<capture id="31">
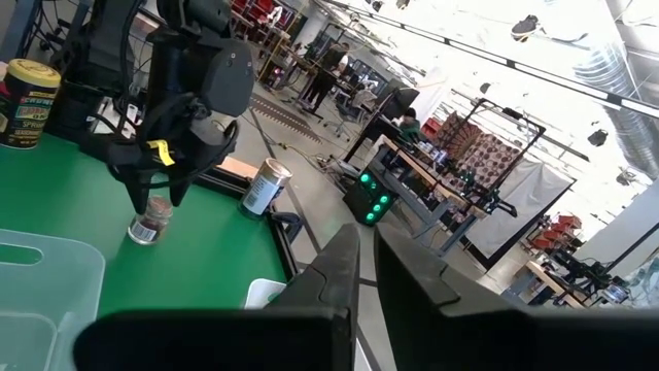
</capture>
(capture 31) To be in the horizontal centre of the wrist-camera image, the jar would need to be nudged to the right.
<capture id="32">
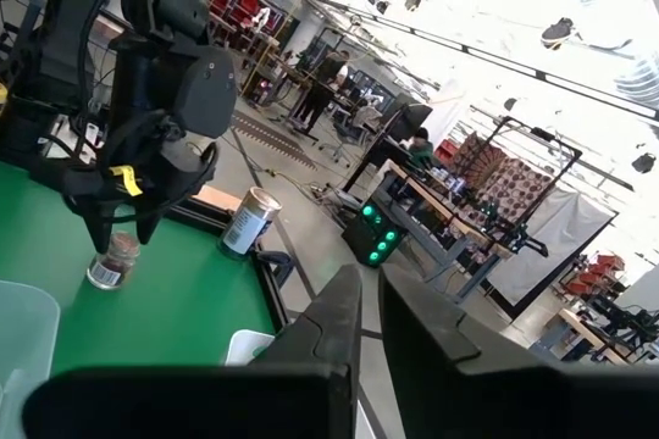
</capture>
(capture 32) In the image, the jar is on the left.
